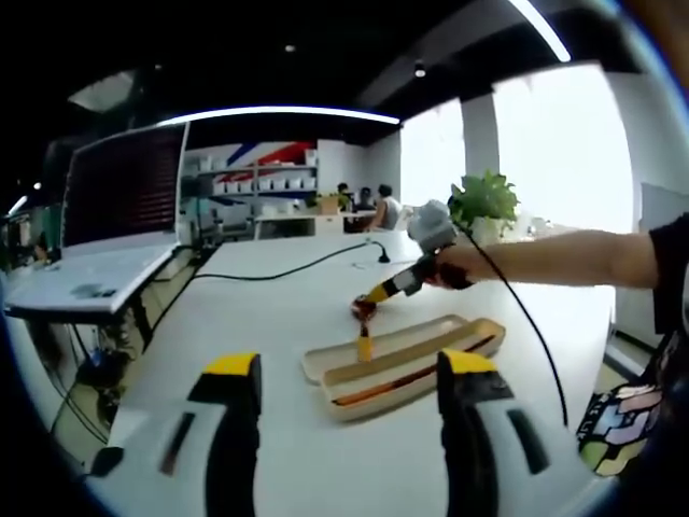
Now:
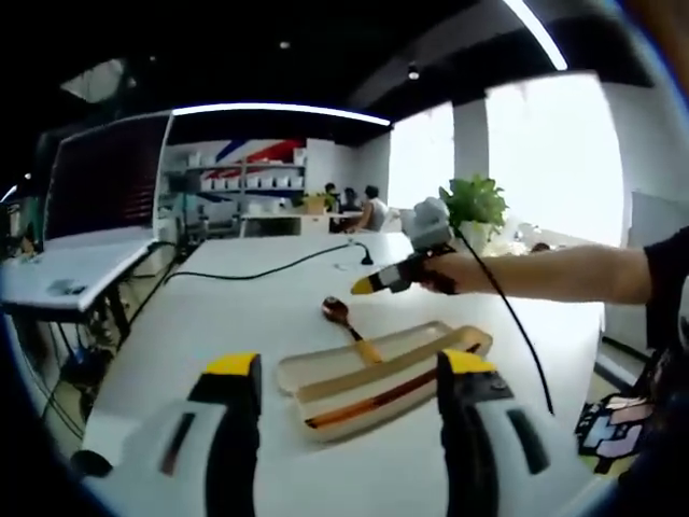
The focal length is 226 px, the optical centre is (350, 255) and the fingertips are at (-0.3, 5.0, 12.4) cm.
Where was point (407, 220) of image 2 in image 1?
[412, 222]
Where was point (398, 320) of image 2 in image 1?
[415, 315]
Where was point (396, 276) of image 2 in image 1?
[410, 279]
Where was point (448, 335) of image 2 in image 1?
[463, 327]
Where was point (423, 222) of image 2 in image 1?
[428, 223]
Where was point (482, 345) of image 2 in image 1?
[496, 336]
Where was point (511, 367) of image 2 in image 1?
[523, 357]
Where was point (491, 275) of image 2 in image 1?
[497, 268]
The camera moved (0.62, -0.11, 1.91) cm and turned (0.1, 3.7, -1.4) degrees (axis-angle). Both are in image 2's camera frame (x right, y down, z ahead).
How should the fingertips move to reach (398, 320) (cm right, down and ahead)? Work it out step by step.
In image 1: (415, 315)
Lens distortion: small
Without the rotation = (415, 315) rotated by (-0.1, -3.7, 1.4) degrees = (398, 316)
Parallax in y = 316 - 320 = -4 px, too small to triangulate
Depth ~ 32.8 cm
Right of the camera ~ 7.3 cm
Down from the camera ~ 9.8 cm
From the fingertips = (right, down, depth) - fingertips = (7.3, 9.8, 32.8) - (-0.3, 5.0, 12.4) = (7.6, 4.8, 20.4) cm
Between the fingers? no
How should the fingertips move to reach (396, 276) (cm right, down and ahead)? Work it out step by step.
In image 1: (410, 279)
Lens distortion: small
Without the rotation = (410, 279) rotated by (-0.1, -3.7, 1.4) degrees = (394, 280)
Parallax in y = 280 - 276 = 4 px, too small to triangulate
Depth ~ 31.0 cm
Right of the camera = (x - centre x) * depth / focal length = (396 - 350) * 31.0 / 226 = 6.3 cm
Down from the camera = (y - centre y) * depth / focal length = (276 - 255) * 31.0 / 226 = 2.9 cm
From the fingertips = (right, down, depth) - fingertips = (6.3, 2.9, 31.0) - (-0.3, 5.0, 12.4) = (6.6, -2.1, 18.6) cm
Between the fingers? no
